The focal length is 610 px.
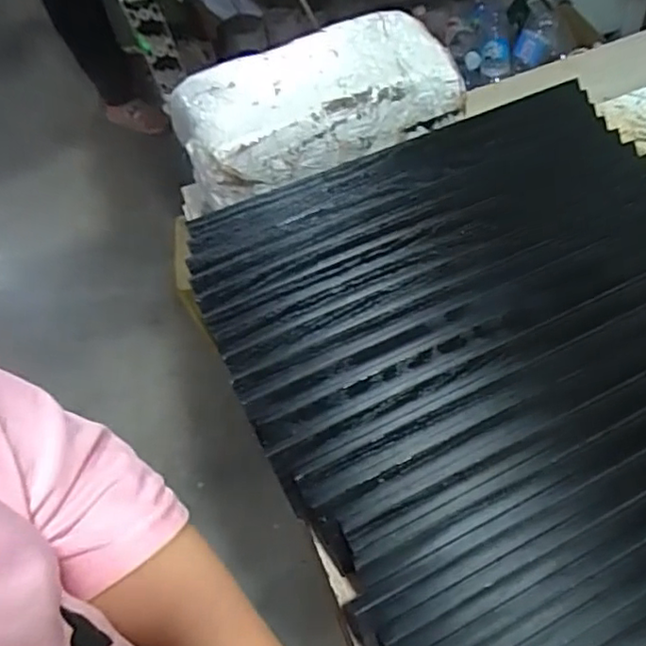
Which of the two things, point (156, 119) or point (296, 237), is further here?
point (156, 119)

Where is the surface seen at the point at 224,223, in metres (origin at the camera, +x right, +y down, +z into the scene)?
(-0.079, -0.083, 0.540)

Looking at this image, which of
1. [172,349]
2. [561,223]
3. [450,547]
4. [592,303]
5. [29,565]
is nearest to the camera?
[29,565]

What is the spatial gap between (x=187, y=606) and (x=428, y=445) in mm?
165

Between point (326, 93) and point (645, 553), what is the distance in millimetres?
434

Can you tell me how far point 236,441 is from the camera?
1591 millimetres

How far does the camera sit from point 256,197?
1.811 ft

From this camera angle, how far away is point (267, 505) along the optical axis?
1482mm

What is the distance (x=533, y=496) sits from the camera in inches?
13.65

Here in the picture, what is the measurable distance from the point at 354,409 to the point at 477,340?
0.101 metres

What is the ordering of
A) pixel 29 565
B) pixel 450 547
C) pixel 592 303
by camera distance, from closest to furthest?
1. pixel 29 565
2. pixel 450 547
3. pixel 592 303

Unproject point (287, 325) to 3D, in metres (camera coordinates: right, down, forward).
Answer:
(-0.024, 0.003, 0.461)

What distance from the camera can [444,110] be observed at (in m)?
0.561

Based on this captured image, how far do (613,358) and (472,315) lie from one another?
0.343ft

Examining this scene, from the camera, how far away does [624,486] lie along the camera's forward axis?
1.099ft

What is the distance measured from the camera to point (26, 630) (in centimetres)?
19.7

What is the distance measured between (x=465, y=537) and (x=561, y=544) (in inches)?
2.18

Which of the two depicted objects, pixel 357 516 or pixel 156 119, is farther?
pixel 156 119

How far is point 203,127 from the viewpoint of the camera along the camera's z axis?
538mm

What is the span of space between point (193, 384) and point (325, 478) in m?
1.388

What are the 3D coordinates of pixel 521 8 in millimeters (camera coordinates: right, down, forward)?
(471, -739, 1407)

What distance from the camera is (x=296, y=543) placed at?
4.609ft

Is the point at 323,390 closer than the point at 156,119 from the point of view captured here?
Yes
